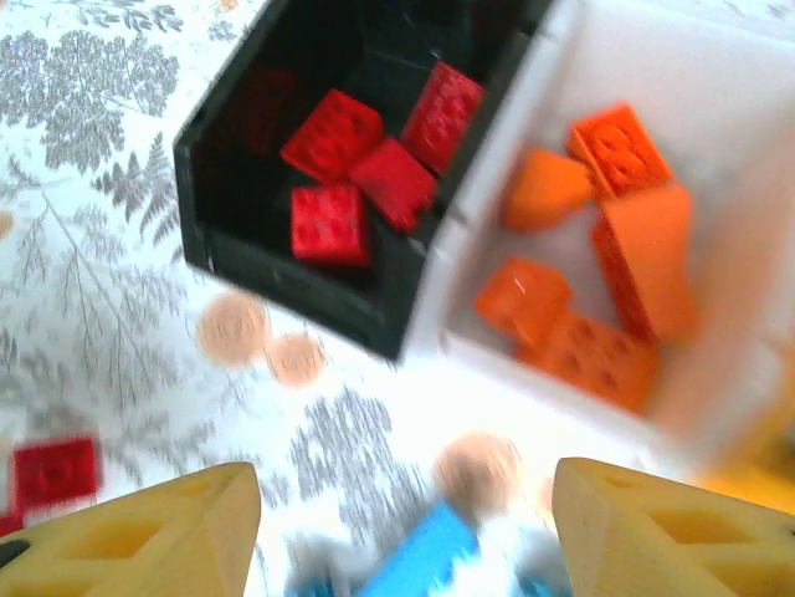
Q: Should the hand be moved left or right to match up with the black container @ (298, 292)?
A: left
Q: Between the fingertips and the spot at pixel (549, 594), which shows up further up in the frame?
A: the fingertips
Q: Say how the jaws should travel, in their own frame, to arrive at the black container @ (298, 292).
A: 4.7 cm to the left, 2.1 cm down, 13.4 cm forward
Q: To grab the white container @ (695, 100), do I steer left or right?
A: right
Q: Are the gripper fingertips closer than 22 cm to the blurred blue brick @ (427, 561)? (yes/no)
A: yes
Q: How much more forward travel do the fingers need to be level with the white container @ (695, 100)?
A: 17.0 cm
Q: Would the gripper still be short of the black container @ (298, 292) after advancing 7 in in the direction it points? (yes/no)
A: no
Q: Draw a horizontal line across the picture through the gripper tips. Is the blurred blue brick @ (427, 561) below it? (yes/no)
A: yes
